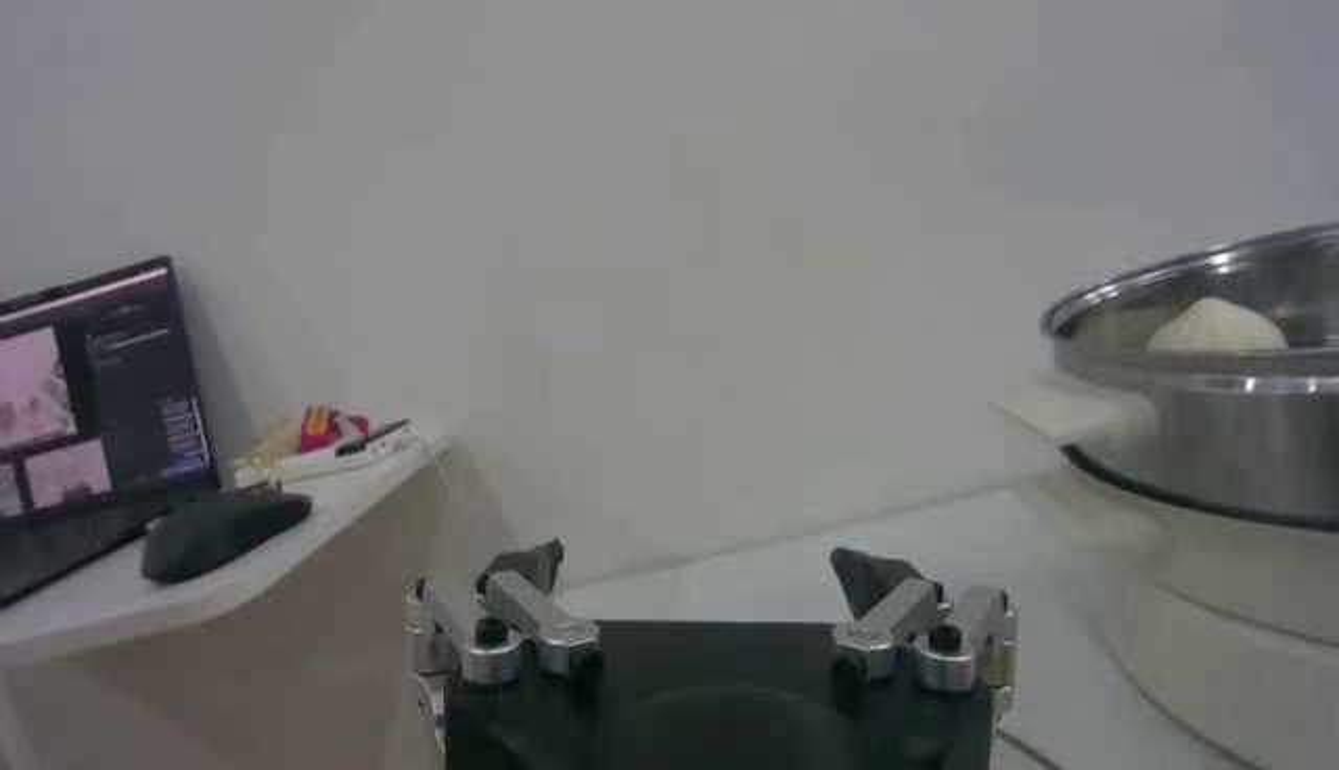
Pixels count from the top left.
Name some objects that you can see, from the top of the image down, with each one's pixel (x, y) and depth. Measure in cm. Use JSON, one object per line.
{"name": "white steamed bun", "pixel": [1212, 323], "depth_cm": 42.6}
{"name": "white electric cooker", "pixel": [1191, 404], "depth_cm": 29.8}
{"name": "black laptop", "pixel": [103, 423], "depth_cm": 73.9}
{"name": "metal steamer pot", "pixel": [1254, 436], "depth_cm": 28.2}
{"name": "white power strip", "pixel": [291, 469], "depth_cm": 65.9}
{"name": "black computer mouse", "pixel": [199, 536], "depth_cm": 45.0}
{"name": "white electric cooker", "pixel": [1153, 635], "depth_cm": 36.8}

